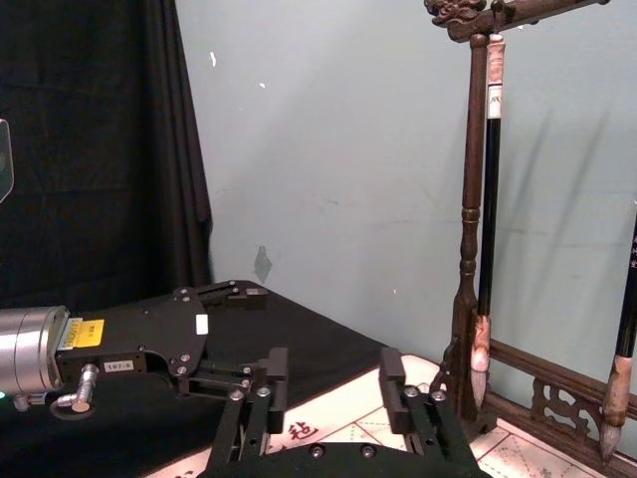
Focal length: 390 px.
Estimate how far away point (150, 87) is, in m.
0.842
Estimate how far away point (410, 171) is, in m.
0.458
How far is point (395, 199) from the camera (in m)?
0.482
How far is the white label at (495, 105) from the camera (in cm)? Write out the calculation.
Actual size ≈ 2.0 cm
Endpoints: (495, 85), (495, 118)
Size in the image = 118 - 85 = 33 px
Depth = focal length · actual size / size in the image = 390 · 2.0 / 33 = 23.6 cm
